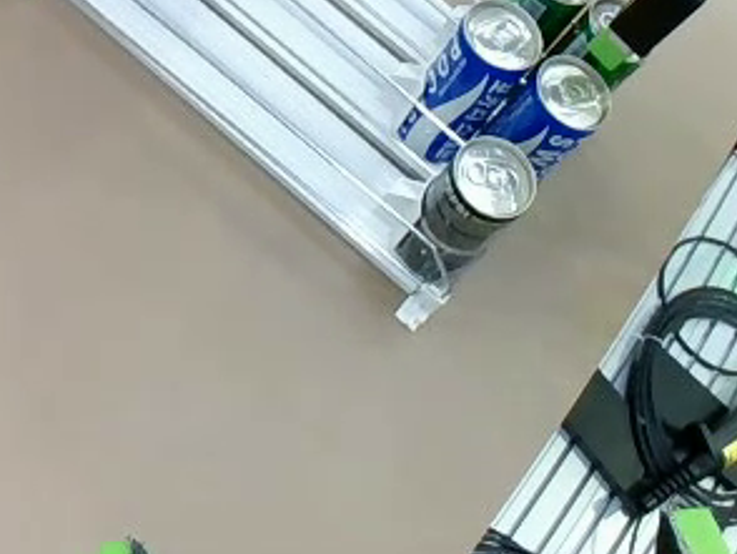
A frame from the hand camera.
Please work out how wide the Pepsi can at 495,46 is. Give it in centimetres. 5.1 centimetres.
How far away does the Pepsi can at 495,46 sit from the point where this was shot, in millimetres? 528 millimetres.
